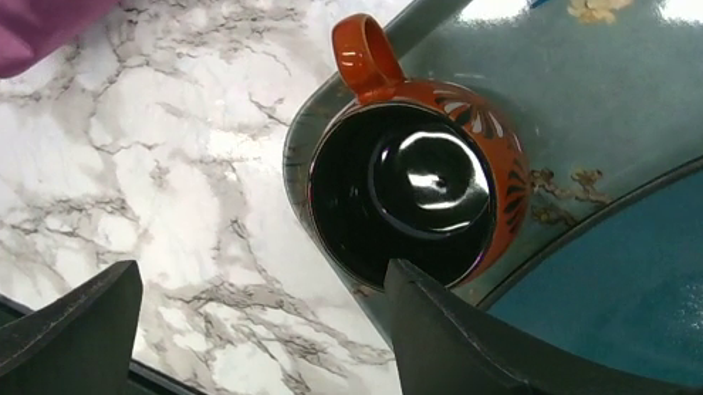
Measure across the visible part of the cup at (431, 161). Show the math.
Physical size ~ 7.6 cm
Endpoints: (318, 143), (527, 177)
Apparent size = sqrt((527 - 318)**2 + (177 - 143)**2) = 212 px
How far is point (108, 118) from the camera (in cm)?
34.6
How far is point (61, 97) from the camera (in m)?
0.36
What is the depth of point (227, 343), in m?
0.35
